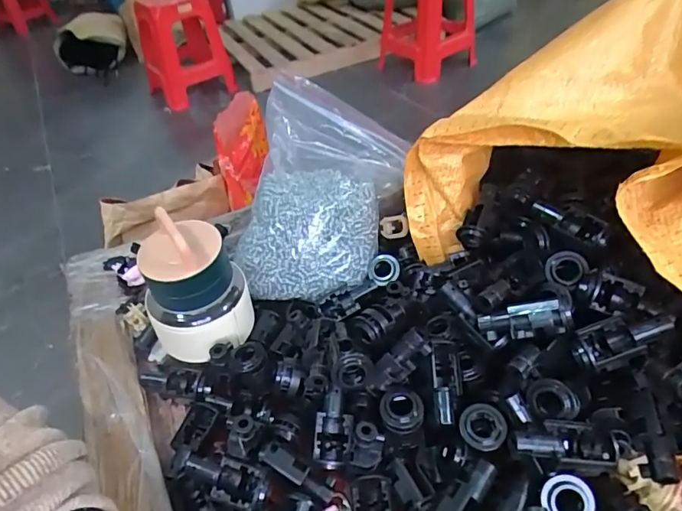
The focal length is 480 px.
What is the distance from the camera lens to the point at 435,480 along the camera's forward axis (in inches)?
11.96

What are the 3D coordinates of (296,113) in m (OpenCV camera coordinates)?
(-0.042, -0.133, 0.445)

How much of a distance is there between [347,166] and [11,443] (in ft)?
1.085

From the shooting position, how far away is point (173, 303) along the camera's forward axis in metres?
0.334

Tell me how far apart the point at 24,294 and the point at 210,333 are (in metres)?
1.504

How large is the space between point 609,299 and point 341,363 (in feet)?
0.583

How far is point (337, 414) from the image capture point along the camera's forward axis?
1.046 feet

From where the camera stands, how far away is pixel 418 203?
413 mm

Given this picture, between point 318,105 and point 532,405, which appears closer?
point 532,405

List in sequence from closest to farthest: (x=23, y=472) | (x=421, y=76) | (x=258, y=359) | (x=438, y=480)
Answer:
(x=23, y=472) < (x=438, y=480) < (x=258, y=359) < (x=421, y=76)

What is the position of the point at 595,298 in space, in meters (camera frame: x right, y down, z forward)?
(0.162, 0.027, 0.313)

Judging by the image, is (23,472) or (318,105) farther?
(318,105)

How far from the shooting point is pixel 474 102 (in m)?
0.385

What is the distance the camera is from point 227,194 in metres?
0.725

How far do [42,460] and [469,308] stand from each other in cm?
26.1

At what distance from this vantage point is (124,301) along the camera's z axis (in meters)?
0.426

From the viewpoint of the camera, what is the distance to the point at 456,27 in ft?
7.580

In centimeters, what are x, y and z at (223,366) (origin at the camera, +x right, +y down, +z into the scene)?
(-8.6, 8.0, 34.1)

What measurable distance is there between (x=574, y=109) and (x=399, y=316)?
0.666 ft

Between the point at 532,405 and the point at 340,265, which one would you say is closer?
the point at 532,405

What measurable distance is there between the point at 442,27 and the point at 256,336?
94.34 inches

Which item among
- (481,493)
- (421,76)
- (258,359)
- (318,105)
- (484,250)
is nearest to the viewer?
(481,493)

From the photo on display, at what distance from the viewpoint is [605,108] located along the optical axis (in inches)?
14.27
